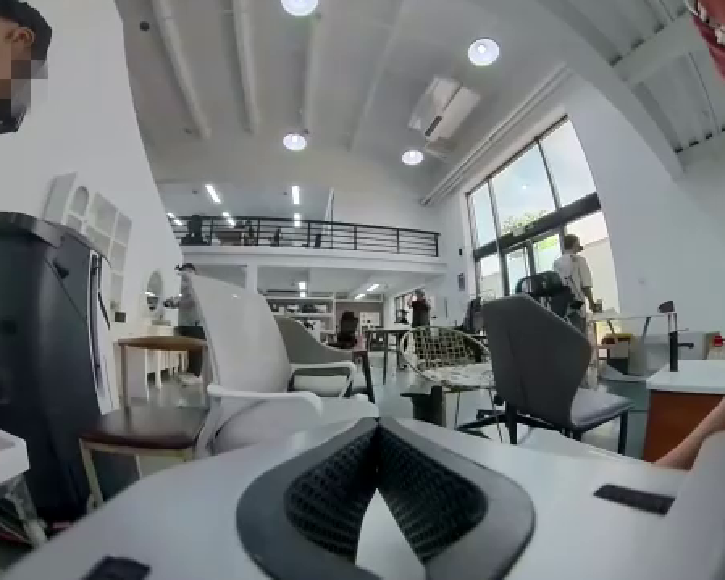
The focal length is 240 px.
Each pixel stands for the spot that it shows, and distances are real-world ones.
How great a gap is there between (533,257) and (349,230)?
141.71 inches

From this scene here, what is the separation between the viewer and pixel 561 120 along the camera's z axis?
8.413 feet

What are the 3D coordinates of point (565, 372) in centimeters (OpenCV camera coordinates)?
(55.4, 22.2, 52.7)

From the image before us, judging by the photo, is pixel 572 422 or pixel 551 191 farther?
pixel 551 191

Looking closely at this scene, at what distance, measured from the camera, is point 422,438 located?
3.24 inches

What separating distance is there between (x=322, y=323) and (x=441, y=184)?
3896 mm

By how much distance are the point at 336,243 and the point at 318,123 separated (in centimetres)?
241.3

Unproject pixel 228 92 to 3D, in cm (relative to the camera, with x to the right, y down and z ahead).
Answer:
(-235.9, -346.6, 334.5)

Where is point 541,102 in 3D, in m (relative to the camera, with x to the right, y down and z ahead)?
(2.549, -2.738, 2.543)

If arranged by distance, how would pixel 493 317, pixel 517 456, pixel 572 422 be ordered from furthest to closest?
pixel 493 317, pixel 572 422, pixel 517 456

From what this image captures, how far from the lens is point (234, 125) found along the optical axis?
13.296 feet

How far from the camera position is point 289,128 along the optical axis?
4364 mm

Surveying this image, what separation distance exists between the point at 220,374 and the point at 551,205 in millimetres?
4398

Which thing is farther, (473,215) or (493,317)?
(473,215)

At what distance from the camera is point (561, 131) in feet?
8.817

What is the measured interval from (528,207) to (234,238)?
5.657 meters

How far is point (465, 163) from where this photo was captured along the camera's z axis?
13.603 ft

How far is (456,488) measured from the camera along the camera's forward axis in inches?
2.24

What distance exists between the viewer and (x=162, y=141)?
388.7 centimetres

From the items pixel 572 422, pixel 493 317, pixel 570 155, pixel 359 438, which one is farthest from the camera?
pixel 570 155

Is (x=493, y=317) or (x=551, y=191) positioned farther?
(x=551, y=191)

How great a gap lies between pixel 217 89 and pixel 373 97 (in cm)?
273.8

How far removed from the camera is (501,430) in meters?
0.994
